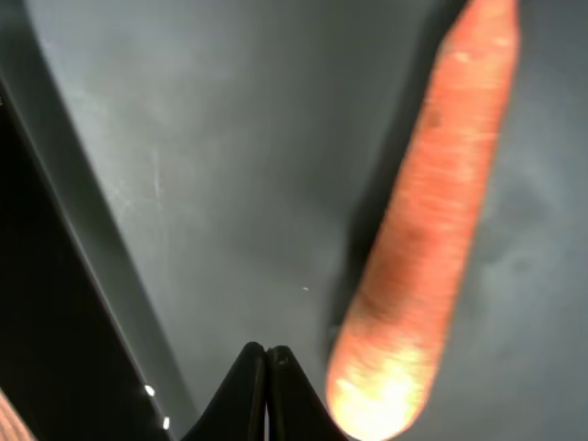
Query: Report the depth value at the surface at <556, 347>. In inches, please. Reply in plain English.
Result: I'd say 5.2 inches.
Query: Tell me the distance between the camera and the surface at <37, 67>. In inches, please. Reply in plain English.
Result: Roughly 4.2 inches.
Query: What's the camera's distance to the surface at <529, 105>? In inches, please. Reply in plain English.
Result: About 4.0 inches.
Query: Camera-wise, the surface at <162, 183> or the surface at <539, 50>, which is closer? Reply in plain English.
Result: The nearer one is the surface at <539, 50>.
